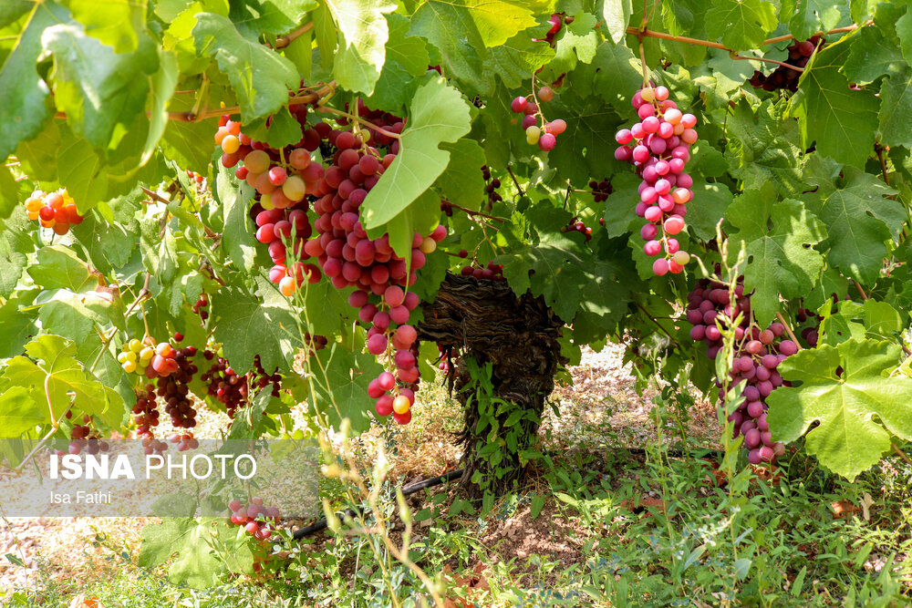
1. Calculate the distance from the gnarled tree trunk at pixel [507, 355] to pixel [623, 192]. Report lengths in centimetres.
My estimate is 48.6 centimetres.
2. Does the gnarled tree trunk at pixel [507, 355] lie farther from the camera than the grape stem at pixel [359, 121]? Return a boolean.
true
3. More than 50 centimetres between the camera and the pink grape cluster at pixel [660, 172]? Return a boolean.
true
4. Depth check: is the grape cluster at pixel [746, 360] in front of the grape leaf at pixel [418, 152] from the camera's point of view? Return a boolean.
false
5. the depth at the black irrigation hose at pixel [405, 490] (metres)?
1.823 metres from the camera.
